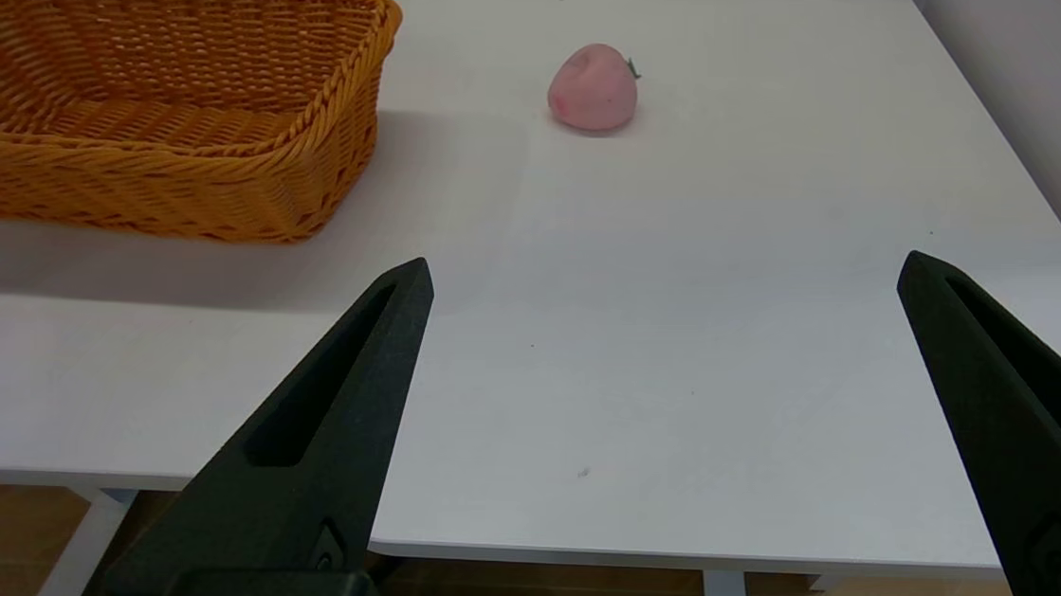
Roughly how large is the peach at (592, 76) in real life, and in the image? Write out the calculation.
Actual size ≈ 6.0 cm
Edges: (591, 133), (594, 43)
Size in pixels = sqrt((594 - 591)^2 + (133 - 43)^2) = 90 px
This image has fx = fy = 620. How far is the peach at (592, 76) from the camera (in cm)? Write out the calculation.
Depth = focal length * actual size / size in pixels = 620 * 6.0 / 90 = 41.3 cm
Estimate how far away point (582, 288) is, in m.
0.318
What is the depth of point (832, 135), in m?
0.423
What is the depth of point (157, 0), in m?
0.391
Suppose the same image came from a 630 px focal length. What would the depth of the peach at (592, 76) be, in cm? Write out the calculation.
Depth = focal length * actual size / size in pixels = 630 * 6.0 / 90 = 42.0 cm
